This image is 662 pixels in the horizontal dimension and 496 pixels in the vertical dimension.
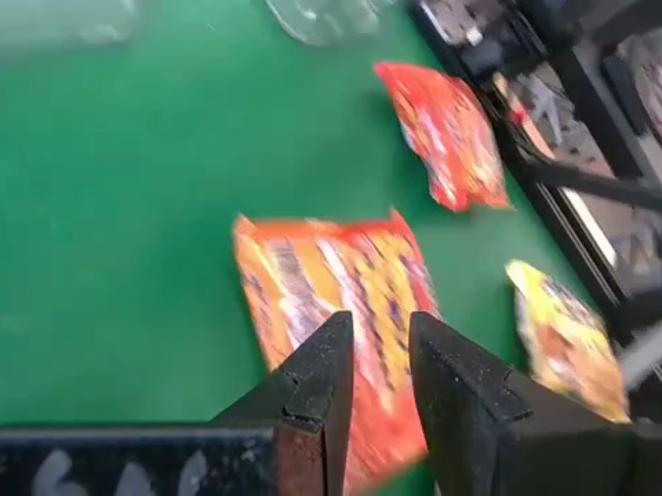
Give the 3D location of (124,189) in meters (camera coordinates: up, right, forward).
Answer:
(0.027, -0.096, 0.209)

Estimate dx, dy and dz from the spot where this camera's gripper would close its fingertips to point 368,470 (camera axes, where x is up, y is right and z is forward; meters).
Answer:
(-0.079, 0.004, 0.088)

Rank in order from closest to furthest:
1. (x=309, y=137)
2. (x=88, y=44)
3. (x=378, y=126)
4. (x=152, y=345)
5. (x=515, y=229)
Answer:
(x=152, y=345), (x=88, y=44), (x=309, y=137), (x=378, y=126), (x=515, y=229)

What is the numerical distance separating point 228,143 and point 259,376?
131mm

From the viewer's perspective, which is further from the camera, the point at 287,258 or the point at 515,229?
the point at 515,229

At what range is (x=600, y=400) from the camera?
36.2cm

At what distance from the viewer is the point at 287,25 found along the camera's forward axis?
33.5 centimetres

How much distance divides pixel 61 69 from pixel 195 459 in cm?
23.2

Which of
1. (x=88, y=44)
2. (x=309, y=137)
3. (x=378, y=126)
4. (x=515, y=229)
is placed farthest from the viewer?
(x=515, y=229)

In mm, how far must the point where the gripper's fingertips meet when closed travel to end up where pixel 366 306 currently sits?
118

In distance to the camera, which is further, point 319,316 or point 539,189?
point 539,189

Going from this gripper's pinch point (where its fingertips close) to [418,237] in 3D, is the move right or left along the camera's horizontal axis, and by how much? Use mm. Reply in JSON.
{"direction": "right", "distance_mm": 55}

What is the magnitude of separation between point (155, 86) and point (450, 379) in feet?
0.750

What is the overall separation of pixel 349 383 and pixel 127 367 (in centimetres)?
13.3

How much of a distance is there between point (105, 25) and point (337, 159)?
157 mm

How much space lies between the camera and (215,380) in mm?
203

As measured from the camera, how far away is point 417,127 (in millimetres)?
357

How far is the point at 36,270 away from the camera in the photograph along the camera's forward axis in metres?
0.174

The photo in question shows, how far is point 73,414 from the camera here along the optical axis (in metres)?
0.165

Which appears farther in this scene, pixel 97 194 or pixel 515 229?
pixel 515 229

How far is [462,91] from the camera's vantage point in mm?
391

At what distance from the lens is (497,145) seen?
19.89 inches

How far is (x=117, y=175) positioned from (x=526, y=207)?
43.5 cm

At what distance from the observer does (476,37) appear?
1.579 ft

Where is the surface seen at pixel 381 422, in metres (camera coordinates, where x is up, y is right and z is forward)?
(-0.082, 0.024, 0.207)

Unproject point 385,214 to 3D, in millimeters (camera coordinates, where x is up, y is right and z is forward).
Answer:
(25, 40, 329)

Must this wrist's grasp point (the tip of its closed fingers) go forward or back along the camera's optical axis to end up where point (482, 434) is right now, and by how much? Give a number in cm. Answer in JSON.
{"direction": "back", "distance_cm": 4.7}
